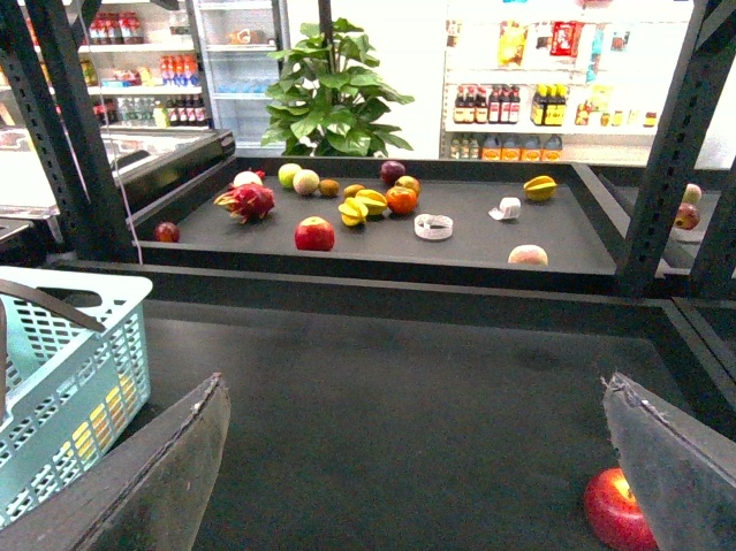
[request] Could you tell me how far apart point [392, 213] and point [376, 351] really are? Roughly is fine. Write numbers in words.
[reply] twenty-four inches
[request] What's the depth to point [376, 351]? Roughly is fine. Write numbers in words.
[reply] thirty inches
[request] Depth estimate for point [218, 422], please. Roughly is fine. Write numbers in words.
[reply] four inches
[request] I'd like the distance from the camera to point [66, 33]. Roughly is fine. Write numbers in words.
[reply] thirty-one inches
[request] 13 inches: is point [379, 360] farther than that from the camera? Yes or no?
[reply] yes
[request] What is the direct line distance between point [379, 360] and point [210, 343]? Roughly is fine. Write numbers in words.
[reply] twelve inches
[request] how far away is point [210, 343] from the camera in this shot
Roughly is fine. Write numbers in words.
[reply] thirty-two inches
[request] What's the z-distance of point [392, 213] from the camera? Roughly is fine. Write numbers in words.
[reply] fifty-one inches
